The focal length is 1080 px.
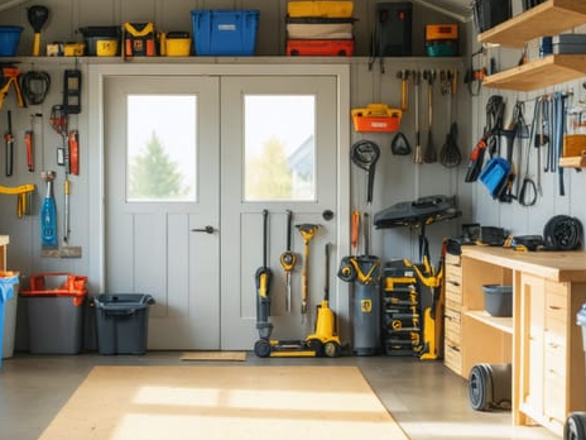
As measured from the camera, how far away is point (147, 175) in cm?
887

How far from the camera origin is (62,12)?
29.2 ft

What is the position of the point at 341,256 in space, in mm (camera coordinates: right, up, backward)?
(396, -295, -8893)

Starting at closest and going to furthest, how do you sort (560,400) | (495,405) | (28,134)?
1. (560,400)
2. (495,405)
3. (28,134)

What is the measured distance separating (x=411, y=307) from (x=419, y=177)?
112 cm

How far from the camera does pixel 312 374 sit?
25.4 ft

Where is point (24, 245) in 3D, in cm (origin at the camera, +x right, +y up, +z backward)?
(-221, -21, -881)

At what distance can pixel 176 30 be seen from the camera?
8.95 m

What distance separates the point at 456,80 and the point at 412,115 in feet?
1.49

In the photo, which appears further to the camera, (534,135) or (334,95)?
(334,95)

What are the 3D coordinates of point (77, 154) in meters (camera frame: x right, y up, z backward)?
(-1.76, 0.53, -8.75)

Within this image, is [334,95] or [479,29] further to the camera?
[334,95]

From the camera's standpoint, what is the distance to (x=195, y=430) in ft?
19.3

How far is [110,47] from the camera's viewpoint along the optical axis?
28.5 feet

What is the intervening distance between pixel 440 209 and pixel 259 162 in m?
1.52

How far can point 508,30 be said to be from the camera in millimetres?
6847

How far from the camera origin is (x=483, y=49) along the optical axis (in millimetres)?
8550

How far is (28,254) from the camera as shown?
881 centimetres

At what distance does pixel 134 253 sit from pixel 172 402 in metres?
2.42

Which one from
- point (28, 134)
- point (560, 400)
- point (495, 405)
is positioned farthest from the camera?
point (28, 134)

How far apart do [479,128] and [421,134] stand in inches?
19.4

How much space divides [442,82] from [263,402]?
11.4 feet

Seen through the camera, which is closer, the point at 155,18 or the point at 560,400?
the point at 560,400
